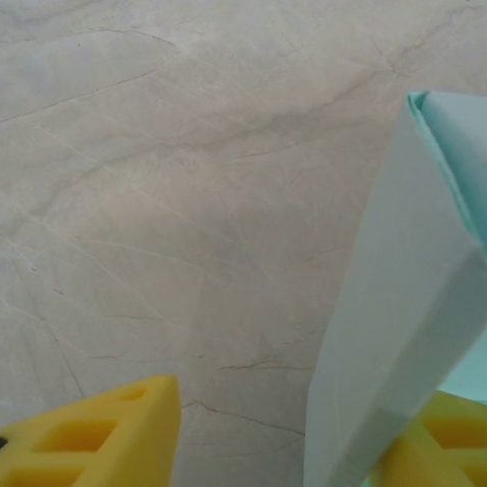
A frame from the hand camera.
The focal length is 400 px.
Q1. Please give the horizontal and the vertical move that line up the jaws with the paper box near (480,210).
A1. 27 mm to the right; 54 mm up.

